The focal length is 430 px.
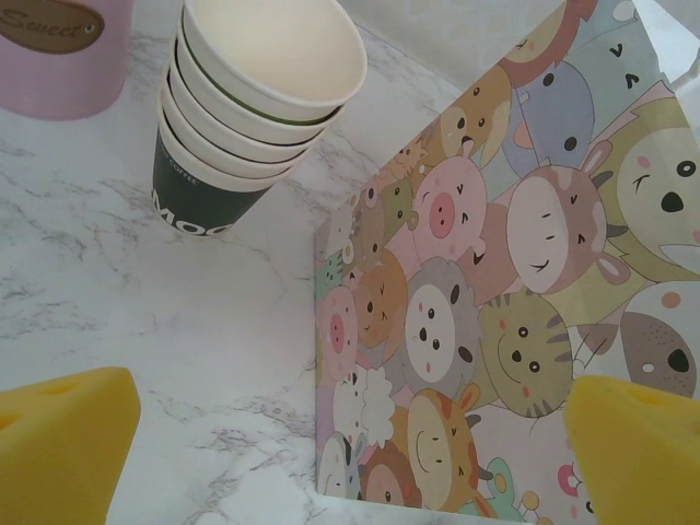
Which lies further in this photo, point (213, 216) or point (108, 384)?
point (213, 216)

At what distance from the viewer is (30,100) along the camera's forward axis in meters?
0.279

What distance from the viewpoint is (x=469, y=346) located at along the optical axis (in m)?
0.202

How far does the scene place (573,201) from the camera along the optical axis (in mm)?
170

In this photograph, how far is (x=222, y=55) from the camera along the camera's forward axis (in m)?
0.166

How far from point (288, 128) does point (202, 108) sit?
0.039 m

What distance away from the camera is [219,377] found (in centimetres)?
29.5

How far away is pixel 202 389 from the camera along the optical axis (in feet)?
0.939

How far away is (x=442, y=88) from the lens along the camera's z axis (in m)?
0.583

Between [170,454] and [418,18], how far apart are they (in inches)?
21.84

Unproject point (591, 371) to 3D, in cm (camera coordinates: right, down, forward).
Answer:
(8.7, 4.0, 15.3)

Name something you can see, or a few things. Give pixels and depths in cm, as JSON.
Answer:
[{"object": "cartoon-printed bag", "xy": [492, 306], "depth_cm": 19.5}, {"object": "pink holder", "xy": [55, 55], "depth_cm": 25.2}]

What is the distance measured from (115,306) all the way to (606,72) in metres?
0.296

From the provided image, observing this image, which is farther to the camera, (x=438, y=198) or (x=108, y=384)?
(x=438, y=198)

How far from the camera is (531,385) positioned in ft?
0.565

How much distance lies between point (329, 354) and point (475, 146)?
18.0 cm

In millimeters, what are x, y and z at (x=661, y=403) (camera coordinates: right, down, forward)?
(56, 26, 76)

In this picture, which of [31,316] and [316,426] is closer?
[31,316]
